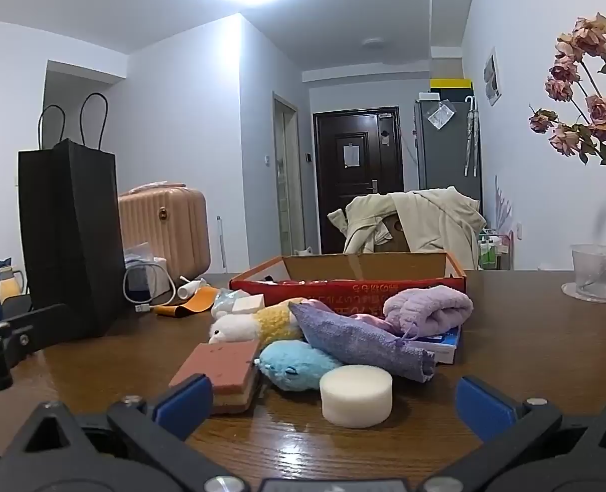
[INFO] further back: pixel (x=589, y=365) or pixel (x=156, y=355): pixel (x=156, y=355)
[INFO] the pink-and-cream sponge distance to camera: 31.9 cm
[INFO] tall black paper bag (x, y): (x=69, y=234)
[INFO] white round sponge (x, y): (x=357, y=395)
